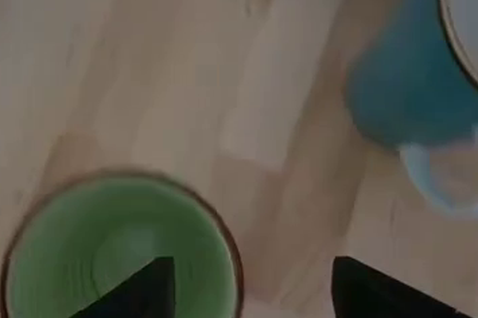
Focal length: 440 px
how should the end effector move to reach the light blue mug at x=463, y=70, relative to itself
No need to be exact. It's 8 centimeters to the right, 5 centimeters up and 7 centimeters forward.
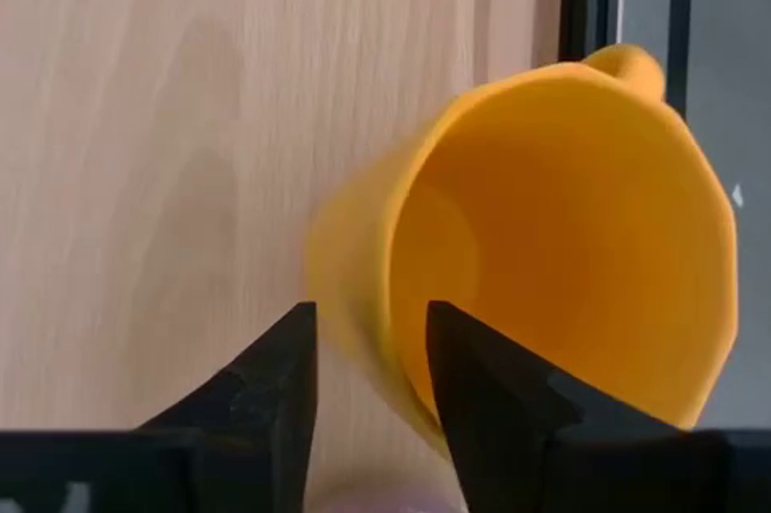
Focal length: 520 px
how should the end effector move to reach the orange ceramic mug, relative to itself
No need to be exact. It's 5 centimeters to the right, 1 centimeter up and 5 centimeters forward.
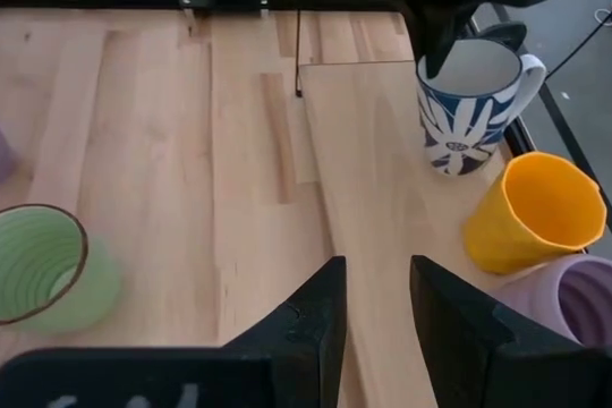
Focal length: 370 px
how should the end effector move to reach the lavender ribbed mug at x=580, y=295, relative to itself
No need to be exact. It's 18 centimeters to the right, 12 centimeters down and 16 centimeters forward.
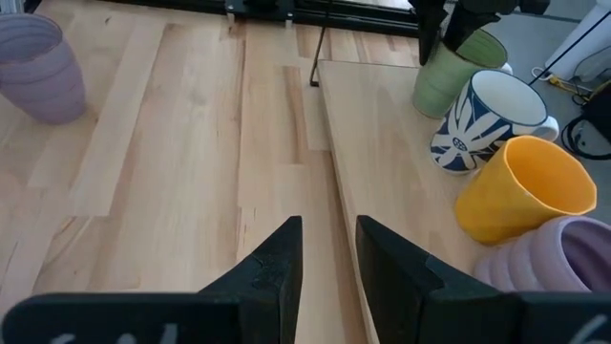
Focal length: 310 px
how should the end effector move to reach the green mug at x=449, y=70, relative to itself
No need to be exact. It's 16 centimeters to the right, 4 centimeters up and 29 centimeters forward.
